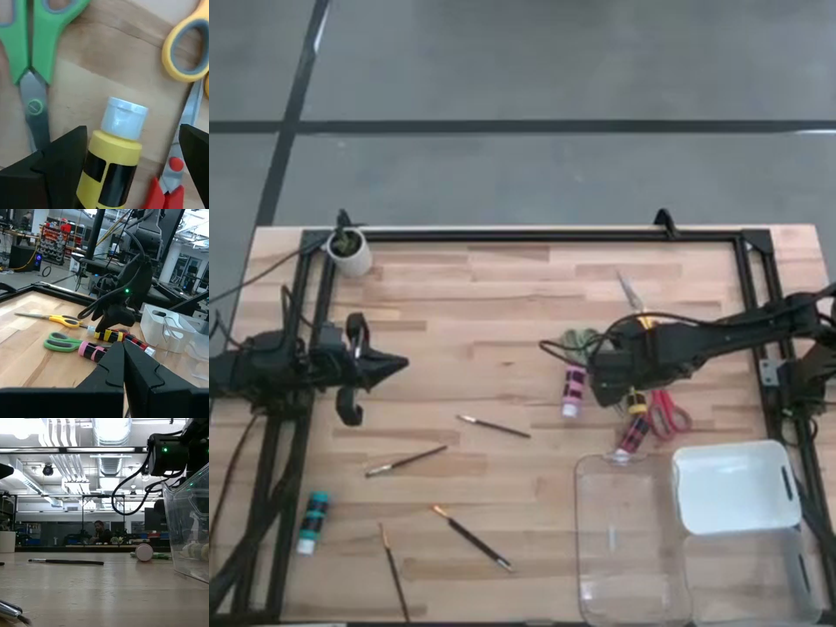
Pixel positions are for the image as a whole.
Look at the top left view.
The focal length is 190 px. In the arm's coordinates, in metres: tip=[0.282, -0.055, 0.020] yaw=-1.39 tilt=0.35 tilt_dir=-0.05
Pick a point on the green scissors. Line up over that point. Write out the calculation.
Green scissors: at (43, 51)
Spot straight below the gripper: (135, 133)
Offset right in the picture ≈ -0.059 m
Offset up in the picture ≈ 0.052 m
Picture right, in the arm's axes = (cos(yaw), sin(yaw)) = (cos(-1.39), sin(-1.39)) = (0.180, -0.984)
Picture up, in the arm's axes = (-sin(yaw), cos(yaw)) = (0.984, 0.180)
Move = offset right × picture right + offset up × picture up = -0.059 × (0.180, -0.984) + 0.052 × (0.984, 0.180) = (0.041, 0.067) m
Goal = tip + move = (0.282, -0.055) + (0.041, 0.067) = (0.323, 0.012) m
Distance to move = √(0.041² + 0.067²) = 0.079 m
Lined up before the move (within 0.02 m)? 0.079 ≥ 0.02, so no
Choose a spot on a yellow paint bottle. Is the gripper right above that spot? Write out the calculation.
Yellow paint bottle: at (112, 159)
Spot straight below the gripper: (135, 133)
Offset right in the picture ≈ -0.014 m
Offset up in the picture ≈ -0.015 m
Picture right, in the arm's axes = (cos(yaw), sin(yaw)) = (cos(-1.39), sin(-1.39)) = (0.180, -0.984)
Picture up, in the arm's axes = (-sin(yaw), cos(yaw)) = (0.984, 0.180)
Move = offset right × picture right + offset up × picture up = -0.014 × (0.180, -0.984) + (-0.015) × (0.984, 0.180) = (-0.017, 0.011) m
Goal = tip + move = (0.282, -0.055) + (-0.017, 0.011) = (0.265, -0.044) m
Distance to move = √((-0.017)² + 0.011²) = 0.02025 m
Lined up (within 0.02 m)? 0.02025 ≥ 0.02, so no
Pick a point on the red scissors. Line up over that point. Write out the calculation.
Red scissors: at (164, 185)
Spot straight below the gripper: (135, 133)
Offset right in the picture ≈ 0.027 m
Offset up in the picture ≈ -0.046 m
Picture right, in the arm's axes = (cos(yaw), sin(yaw)) = (cos(-1.39), sin(-1.39)) = (0.180, -0.984)
Picture up, in the arm's axes = (-sin(yaw), cos(yaw)) = (0.984, 0.180)
Move = offset right × picture right + offset up × picture up = 0.027 × (0.180, -0.984) + (-0.046) × (0.984, 0.180) = (-0.040, -0.035) m
Goal = tip + move = (0.282, -0.055) + (-0.040, -0.035) = (0.242, -0.090) m
Distance to move = √((-0.040)² + (-0.035)²) = 0.053 m
Lined up before the move (within 0.02 m)? 0.053 ≥ 0.02, so no
